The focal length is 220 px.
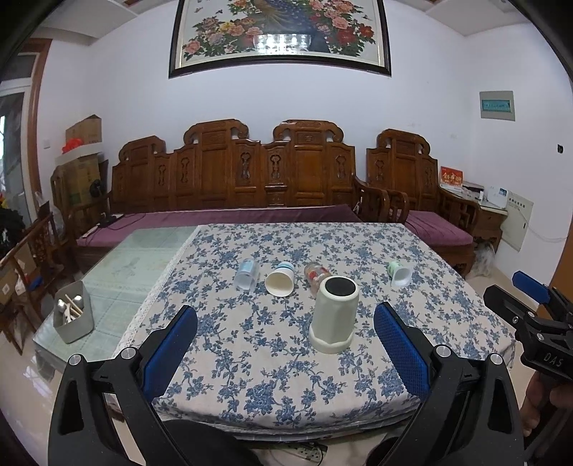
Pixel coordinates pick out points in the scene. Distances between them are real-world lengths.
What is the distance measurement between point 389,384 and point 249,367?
0.846 feet

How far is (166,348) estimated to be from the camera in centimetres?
7.6

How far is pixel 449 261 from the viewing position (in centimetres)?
114.1

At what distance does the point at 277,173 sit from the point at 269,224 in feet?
2.368

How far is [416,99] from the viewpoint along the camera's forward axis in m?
1.330

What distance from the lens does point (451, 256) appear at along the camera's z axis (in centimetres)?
112.6

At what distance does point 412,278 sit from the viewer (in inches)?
23.37

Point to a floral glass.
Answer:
(315, 274)

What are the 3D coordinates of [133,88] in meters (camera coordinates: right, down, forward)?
(-1.380, -1.398, 1.236)

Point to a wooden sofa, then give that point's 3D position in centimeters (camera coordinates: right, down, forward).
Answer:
(233,172), at (-39.4, -53.0, 154.3)

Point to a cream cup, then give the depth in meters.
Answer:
(335, 315), 0.345 meters

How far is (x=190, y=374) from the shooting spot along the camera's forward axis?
326mm

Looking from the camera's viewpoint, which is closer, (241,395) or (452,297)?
(241,395)

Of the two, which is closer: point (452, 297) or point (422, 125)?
point (452, 297)

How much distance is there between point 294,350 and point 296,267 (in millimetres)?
303

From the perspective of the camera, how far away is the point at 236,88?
1343 mm

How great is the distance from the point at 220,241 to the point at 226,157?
37.85 inches

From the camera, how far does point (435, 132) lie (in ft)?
4.678

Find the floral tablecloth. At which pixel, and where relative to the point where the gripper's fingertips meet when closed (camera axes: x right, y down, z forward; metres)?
(250, 358), offset (-0.067, 0.182, 0.242)

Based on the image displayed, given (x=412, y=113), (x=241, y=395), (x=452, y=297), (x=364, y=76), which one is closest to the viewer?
(x=241, y=395)

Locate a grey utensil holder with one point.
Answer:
[73,315]

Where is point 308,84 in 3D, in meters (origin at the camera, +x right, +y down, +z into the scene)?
(0.171, -1.200, 1.343)
